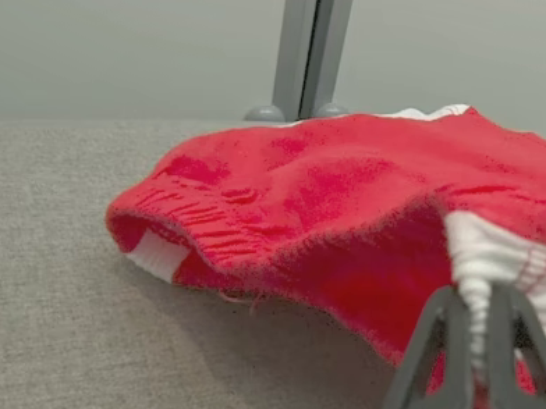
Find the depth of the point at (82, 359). 215 millimeters.
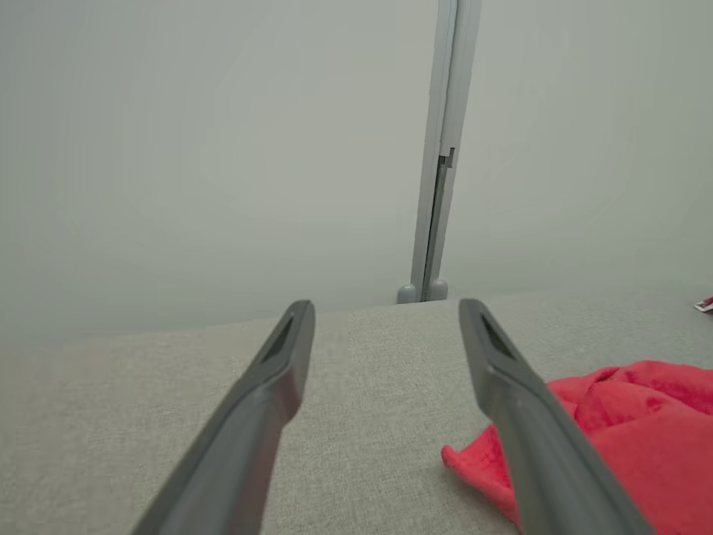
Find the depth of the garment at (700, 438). 172 millimeters.
